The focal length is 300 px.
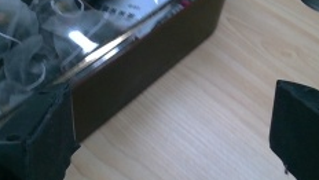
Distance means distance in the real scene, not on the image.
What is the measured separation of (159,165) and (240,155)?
0.06m

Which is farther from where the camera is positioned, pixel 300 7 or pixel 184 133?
pixel 300 7

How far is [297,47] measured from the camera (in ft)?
0.88

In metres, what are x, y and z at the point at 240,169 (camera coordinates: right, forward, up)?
(0.053, 0.202, -0.053)

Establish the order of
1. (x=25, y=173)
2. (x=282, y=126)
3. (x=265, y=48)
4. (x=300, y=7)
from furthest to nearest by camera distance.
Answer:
1. (x=300, y=7)
2. (x=265, y=48)
3. (x=282, y=126)
4. (x=25, y=173)

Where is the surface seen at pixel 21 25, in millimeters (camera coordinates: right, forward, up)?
(-86, 181, 40)

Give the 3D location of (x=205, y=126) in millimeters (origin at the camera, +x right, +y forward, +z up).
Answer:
(33, 217, -26)

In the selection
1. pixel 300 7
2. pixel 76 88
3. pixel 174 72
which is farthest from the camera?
pixel 300 7

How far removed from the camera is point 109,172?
0.19 meters

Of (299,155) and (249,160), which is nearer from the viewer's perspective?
(299,155)

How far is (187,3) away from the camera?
199 millimetres

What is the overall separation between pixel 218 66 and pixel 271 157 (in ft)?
0.27

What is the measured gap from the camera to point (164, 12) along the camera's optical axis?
193mm

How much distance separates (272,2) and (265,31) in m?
0.04

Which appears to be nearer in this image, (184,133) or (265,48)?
(184,133)

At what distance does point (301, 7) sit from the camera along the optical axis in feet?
0.98

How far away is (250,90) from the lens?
0.24m

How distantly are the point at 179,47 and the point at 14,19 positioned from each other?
116 mm

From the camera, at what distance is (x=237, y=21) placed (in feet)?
0.92

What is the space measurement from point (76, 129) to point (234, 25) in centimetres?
17.4

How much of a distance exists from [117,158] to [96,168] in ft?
0.05

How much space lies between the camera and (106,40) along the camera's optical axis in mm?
177

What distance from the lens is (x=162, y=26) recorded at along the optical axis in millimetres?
186
